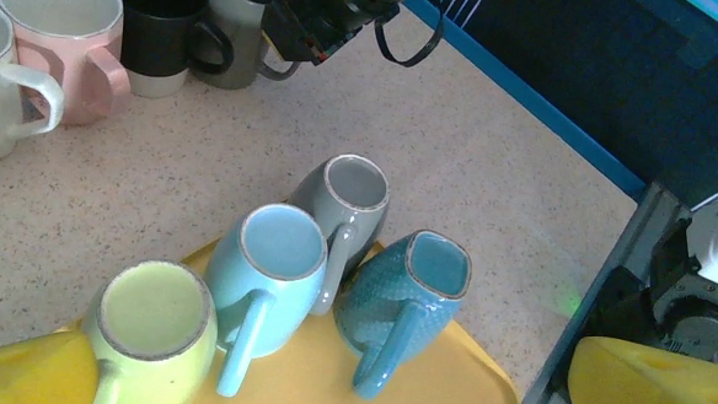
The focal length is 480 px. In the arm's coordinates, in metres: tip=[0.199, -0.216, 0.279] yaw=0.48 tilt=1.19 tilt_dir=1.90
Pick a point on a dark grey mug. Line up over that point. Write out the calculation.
Dark grey mug: at (241, 21)
Where the gripper would land: below the picture
Offset right in the picture ~ -0.028 m
Offset up in the picture ~ 0.365 m
Picture right, in the arm's axes = (cos(yaw), sin(yaw)) = (cos(0.48), sin(0.48)) = (0.887, 0.462)
Picture up, in the arm's axes = (-sin(yaw), cos(yaw)) = (-0.462, 0.887)
Move = offset right * picture right + offset up * picture up = -0.028 * (0.887, 0.462) + 0.365 * (-0.462, 0.887) = (-0.193, 0.311) m
Goal = tip + move = (0.199, -0.216) + (-0.193, 0.311) = (0.006, 0.095) m
Distance to move = sqrt((-0.193)**2 + 0.311**2) = 0.366 m
Lined up to begin with (within 0.02 m)? 0.366 >= 0.02, so no
